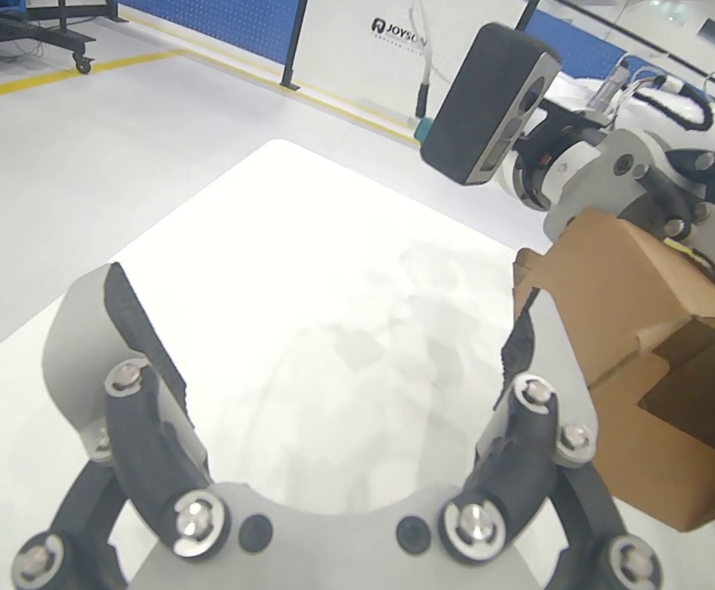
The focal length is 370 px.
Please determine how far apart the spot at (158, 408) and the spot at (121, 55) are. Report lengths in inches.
119.2
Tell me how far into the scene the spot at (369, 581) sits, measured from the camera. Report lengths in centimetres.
5.3
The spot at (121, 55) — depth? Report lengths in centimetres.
217.8
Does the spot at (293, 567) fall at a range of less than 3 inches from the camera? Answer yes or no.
Yes.
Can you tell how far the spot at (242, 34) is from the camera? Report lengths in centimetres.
255.4
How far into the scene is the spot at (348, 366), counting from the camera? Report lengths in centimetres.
31.0
